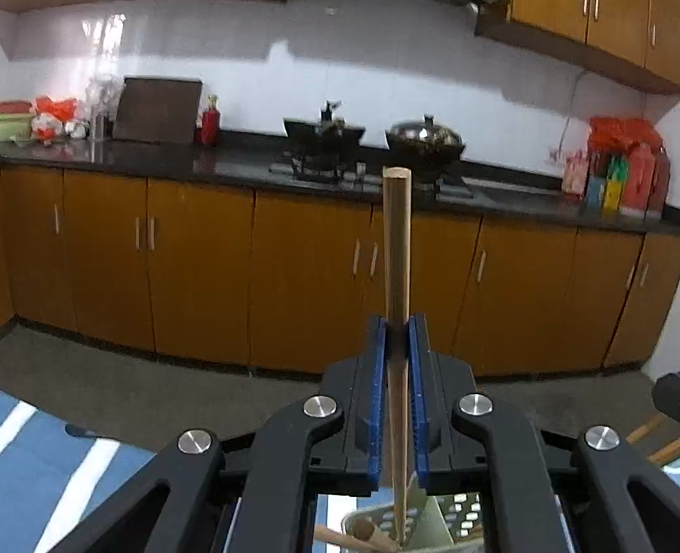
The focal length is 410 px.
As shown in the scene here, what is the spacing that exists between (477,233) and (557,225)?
1.068 ft

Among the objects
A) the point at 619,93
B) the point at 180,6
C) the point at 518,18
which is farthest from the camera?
the point at 619,93

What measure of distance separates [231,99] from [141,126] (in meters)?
0.440

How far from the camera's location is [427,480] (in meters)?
0.065

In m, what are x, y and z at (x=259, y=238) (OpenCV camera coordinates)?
(-0.260, -0.119, 1.301)

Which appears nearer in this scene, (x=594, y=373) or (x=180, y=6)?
(x=180, y=6)

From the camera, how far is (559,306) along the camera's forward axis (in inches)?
57.25

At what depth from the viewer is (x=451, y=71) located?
1.621 meters

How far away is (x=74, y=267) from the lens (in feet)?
4.311

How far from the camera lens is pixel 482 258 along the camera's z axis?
1.359m

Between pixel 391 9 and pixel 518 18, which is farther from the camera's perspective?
pixel 391 9

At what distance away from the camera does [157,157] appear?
1.344 m

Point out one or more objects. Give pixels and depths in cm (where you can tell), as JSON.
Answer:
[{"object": "long wooden utensil handle", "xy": [397, 258]}, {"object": "stove counter", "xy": [333, 172], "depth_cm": 138.8}]

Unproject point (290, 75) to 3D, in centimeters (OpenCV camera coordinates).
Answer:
(-23.5, -86.0, 161.2)

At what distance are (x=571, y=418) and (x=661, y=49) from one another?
1.739 meters

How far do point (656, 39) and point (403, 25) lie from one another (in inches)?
48.53

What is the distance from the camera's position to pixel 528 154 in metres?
1.768

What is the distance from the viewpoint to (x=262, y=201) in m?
1.254
